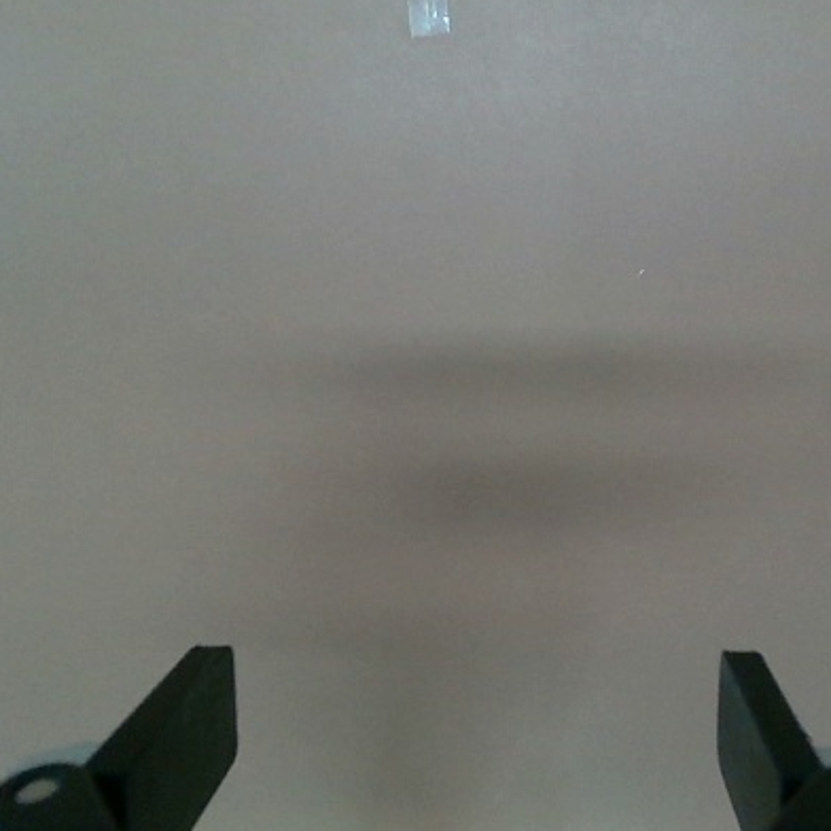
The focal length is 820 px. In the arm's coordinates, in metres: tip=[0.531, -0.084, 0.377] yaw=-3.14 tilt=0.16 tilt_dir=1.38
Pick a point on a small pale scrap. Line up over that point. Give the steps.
Small pale scrap: at (429, 9)
Where the gripper would land: (534, 308)
Error right in the picture ≈ -0.061 m
Error up in the picture ≈ 0.186 m
Picture right, in the arm's axes = (cos(yaw), sin(yaw)) = (cos(-3.14), sin(-3.14)) = (-1.000, -0.002)
Picture up, in the arm's axes = (-sin(yaw), cos(yaw)) = (0.002, -1.000)
Move = error right × picture right + error up × picture up = -0.061 × (-1.000, -0.002) + 0.186 × (0.002, -1.000) = (0.061, -0.186) m
Goal = tip + move = (0.531, -0.084) + (0.061, -0.186) = (0.592, -0.270) m
Distance to move = √(0.061² + (-0.186)²) = 0.196 m
Lined up already (within 0.02 m)? 0.196 ≥ 0.02, so no
